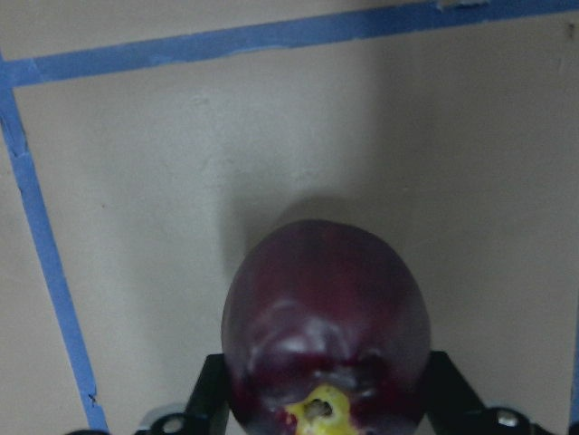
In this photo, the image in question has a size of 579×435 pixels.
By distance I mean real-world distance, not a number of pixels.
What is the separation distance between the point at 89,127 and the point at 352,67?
0.358 feet

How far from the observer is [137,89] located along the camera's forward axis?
0.167m

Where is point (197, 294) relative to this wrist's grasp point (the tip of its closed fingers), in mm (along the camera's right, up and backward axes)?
(-56, 23, -32)

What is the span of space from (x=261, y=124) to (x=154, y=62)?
4.8 centimetres

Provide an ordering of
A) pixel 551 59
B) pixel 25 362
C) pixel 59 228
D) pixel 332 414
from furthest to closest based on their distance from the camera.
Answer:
pixel 25 362
pixel 59 228
pixel 551 59
pixel 332 414

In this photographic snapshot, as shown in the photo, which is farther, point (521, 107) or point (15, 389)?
point (15, 389)

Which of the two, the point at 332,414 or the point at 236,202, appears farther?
the point at 236,202

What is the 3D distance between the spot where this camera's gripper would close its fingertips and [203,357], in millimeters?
70

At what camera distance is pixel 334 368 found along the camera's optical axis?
4.86 inches

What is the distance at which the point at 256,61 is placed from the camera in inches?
6.38

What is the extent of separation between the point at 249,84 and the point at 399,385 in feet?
0.396

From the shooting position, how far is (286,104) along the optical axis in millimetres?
166

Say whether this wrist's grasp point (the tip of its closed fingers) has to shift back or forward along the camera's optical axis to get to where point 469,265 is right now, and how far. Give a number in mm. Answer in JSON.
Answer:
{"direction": "forward", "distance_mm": 22}

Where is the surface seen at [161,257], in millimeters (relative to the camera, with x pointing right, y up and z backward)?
(-58, -17, -188)

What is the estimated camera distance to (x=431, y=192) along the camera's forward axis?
6.85 inches

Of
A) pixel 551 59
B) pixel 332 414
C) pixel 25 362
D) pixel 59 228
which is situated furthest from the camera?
pixel 25 362

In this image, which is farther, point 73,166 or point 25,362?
point 25,362

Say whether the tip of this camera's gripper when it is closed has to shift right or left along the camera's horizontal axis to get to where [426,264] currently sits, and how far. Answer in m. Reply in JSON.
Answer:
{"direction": "right", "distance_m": 0.046}

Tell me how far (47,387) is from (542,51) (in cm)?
26.8

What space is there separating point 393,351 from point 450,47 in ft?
0.369

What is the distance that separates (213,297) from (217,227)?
0.034 m

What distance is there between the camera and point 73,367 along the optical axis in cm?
20.7

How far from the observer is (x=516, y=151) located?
168mm

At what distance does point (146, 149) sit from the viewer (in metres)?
0.174

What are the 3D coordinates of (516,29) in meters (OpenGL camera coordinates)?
(0.083, 0.070, -0.155)

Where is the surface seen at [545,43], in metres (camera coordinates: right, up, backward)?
(0.095, 0.065, -0.156)

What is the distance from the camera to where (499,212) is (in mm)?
175
